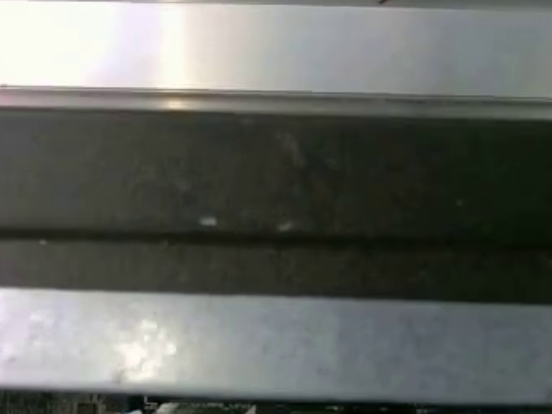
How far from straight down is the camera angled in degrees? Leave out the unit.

5

